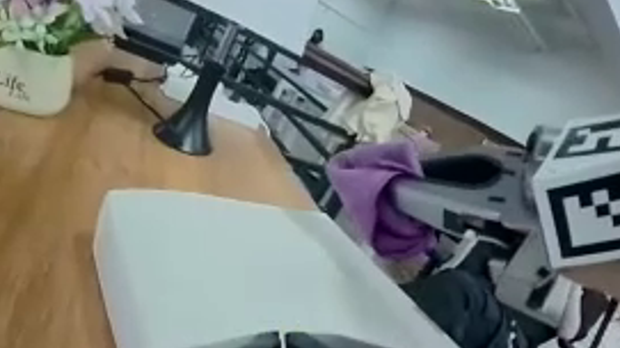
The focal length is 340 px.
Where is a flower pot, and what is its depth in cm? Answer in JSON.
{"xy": [19, 81], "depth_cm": 33.8}
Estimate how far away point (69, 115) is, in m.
0.411
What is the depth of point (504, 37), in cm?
431.0
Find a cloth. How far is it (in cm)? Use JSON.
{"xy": [360, 175], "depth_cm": 29.1}
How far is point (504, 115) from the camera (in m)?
4.182
